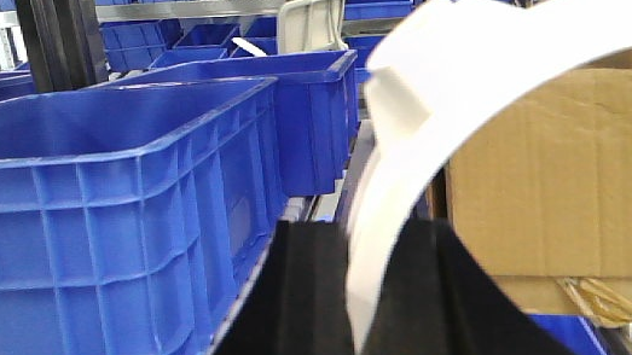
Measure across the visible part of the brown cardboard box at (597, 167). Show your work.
Actual size ≈ 19.0 cm
Opposite edges: (597, 69), (599, 319)
Size in pixels = √((599 - 597)² + (319 - 69)²) = 250 px
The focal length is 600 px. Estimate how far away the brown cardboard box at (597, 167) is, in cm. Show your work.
Distance = focal length × actual size / size in pixels = 600 × 19.0 / 250 = 45.6 cm
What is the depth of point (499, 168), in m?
0.448
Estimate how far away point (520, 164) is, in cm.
44.5
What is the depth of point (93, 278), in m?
0.389
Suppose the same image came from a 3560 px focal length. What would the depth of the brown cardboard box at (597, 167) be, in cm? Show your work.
Distance = focal length × actual size / size in pixels = 3560 × 19.0 / 250 = 270.6 cm
